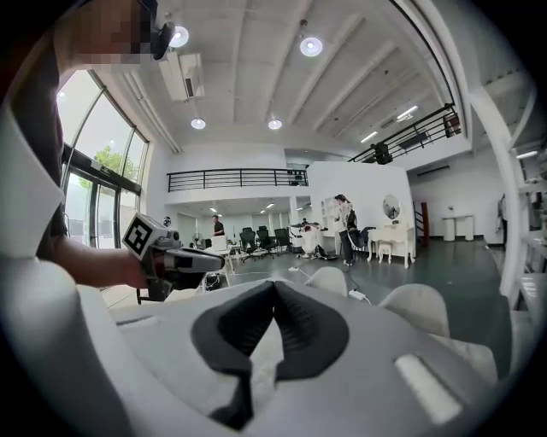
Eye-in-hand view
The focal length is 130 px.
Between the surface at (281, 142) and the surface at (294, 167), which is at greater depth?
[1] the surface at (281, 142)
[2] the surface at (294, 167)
[2]
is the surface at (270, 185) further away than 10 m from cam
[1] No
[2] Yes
[1]
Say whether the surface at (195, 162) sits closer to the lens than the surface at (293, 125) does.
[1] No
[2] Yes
[2]
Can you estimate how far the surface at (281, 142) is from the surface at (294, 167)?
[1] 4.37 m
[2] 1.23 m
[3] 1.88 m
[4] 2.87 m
[3]
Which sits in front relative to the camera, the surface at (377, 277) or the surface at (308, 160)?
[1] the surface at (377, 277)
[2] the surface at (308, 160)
[1]
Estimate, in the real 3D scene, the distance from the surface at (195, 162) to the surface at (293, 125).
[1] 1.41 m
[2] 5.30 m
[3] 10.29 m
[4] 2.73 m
[2]
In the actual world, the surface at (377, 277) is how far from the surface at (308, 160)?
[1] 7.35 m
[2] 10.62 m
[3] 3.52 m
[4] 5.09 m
[1]
